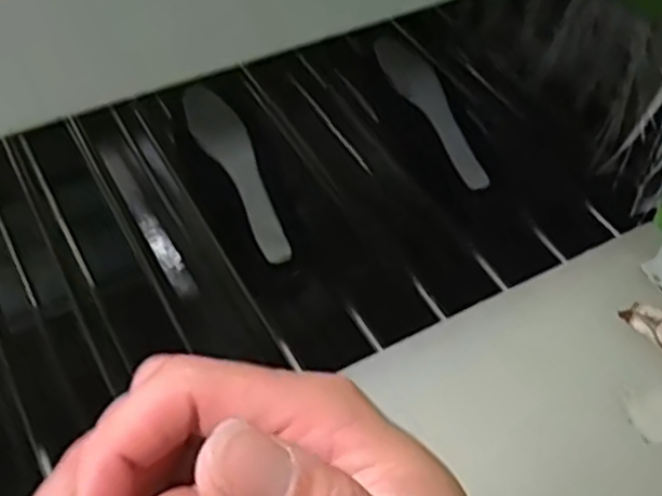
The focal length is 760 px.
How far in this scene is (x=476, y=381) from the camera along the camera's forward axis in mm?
549

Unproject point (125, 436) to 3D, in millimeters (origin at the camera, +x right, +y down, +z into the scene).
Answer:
(-55, 50, 205)

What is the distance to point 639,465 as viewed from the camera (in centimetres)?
48.1

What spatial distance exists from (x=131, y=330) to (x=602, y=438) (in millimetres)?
558

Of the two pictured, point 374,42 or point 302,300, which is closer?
point 302,300

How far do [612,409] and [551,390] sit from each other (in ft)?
0.140

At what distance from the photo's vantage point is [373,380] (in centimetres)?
58.2

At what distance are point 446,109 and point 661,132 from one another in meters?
0.194

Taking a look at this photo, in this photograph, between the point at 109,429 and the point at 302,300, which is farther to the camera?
the point at 302,300

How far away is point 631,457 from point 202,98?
46.2 cm

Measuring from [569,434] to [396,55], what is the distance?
406mm

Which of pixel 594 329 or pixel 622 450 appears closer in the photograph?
pixel 622 450

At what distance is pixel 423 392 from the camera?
22.08 inches

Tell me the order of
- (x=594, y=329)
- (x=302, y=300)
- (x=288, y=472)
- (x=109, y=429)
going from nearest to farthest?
(x=288, y=472) → (x=109, y=429) → (x=594, y=329) → (x=302, y=300)

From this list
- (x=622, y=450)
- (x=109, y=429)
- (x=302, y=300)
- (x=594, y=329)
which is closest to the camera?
(x=109, y=429)

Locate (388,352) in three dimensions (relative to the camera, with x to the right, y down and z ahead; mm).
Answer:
(46, 83, 603)

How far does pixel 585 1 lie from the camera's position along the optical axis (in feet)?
2.045

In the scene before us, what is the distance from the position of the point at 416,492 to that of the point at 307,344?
40.9cm

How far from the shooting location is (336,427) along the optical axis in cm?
21.6

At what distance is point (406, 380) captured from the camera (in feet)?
1.878

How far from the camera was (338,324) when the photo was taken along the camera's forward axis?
62.4 cm

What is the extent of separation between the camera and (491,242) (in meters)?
0.667

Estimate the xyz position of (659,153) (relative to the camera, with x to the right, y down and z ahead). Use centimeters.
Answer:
(26.8, -7.7, 61.3)
